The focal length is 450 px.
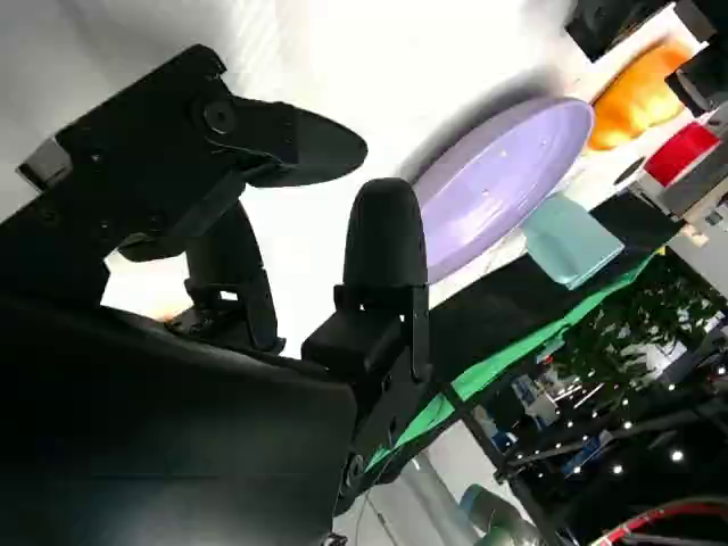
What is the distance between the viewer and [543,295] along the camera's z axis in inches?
38.80

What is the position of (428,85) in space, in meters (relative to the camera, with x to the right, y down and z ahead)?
(0.031, -0.092, 0.213)

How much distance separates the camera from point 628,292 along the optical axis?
4.103 metres

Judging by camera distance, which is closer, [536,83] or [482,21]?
[482,21]

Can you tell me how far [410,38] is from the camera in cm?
17.9

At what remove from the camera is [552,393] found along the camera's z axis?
14.969 feet

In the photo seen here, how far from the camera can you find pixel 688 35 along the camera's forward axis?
1.194 ft

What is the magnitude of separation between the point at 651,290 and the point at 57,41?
4752 millimetres

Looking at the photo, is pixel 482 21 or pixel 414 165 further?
pixel 414 165

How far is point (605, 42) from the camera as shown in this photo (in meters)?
0.230

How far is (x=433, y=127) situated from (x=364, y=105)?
6.3cm

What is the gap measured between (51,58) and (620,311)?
15.537 ft

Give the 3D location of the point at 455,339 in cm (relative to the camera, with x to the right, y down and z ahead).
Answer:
(19.1, 13.1, 93.7)

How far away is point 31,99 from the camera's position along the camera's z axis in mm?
120

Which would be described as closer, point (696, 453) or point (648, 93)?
point (648, 93)

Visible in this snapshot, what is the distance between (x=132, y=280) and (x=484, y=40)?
20.3 cm

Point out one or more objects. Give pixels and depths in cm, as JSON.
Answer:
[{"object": "mug", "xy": [569, 239], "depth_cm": 49.8}, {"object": "plate", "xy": [501, 182], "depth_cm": 37.0}, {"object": "roll", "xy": [637, 97], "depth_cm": 34.2}]

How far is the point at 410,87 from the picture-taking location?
206 mm
